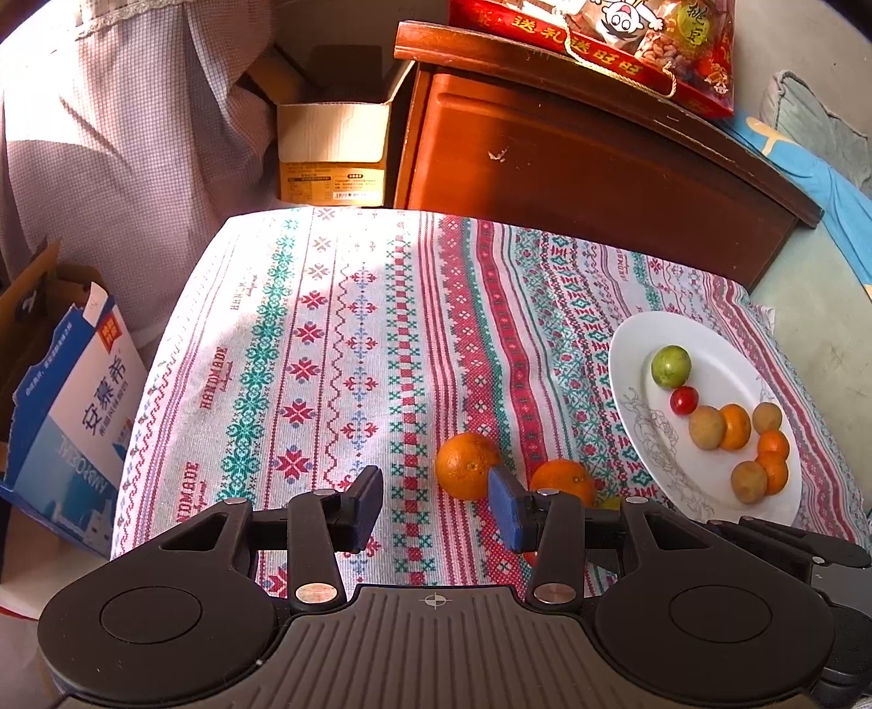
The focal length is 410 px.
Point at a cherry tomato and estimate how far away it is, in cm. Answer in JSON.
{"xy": [685, 397], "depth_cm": 23.8}
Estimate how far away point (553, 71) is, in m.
0.224
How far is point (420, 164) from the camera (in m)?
0.307
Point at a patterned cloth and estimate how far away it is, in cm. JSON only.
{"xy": [328, 343], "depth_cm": 23.3}
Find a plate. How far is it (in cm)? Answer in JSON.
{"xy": [691, 476], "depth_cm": 21.8}
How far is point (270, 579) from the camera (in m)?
0.145
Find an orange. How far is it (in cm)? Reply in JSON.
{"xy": [467, 456], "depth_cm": 17.8}
